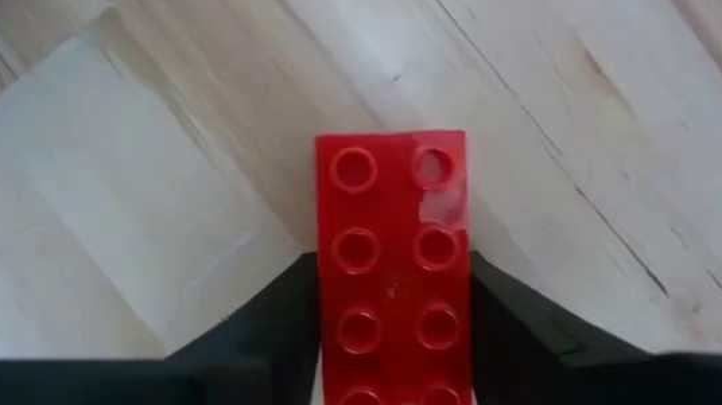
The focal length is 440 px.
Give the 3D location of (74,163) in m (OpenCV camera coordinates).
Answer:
(-0.072, -0.010, 0.105)

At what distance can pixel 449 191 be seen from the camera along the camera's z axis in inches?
3.50

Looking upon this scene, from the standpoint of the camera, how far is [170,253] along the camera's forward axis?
0.353 ft

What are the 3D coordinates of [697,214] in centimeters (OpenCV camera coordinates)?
(8.5, 0.3, 11.3)

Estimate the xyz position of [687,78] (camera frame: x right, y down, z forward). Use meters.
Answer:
(0.081, -0.031, 0.110)

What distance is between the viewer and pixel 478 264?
0.327ft

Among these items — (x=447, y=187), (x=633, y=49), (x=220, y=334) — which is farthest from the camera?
(x=633, y=49)

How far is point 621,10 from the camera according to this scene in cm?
10.9

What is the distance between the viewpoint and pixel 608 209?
0.11 m

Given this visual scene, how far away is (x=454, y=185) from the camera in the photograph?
3.51 inches

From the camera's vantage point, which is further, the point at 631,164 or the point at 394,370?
the point at 631,164

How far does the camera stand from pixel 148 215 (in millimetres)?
107

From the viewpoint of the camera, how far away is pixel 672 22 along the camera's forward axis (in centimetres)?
10.9

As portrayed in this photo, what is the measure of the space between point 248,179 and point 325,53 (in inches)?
1.44

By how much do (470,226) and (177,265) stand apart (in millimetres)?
75

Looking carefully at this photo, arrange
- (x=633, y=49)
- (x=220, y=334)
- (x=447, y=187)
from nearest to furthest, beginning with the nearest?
(x=220, y=334) < (x=447, y=187) < (x=633, y=49)

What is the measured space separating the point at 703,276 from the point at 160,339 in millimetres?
140

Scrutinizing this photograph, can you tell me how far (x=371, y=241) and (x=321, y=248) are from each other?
10 millimetres

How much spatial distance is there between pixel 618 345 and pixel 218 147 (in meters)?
0.09

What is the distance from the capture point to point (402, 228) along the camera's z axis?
0.291 feet

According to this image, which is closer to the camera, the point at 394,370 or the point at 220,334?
the point at 220,334

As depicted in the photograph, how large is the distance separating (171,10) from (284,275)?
2.79 inches
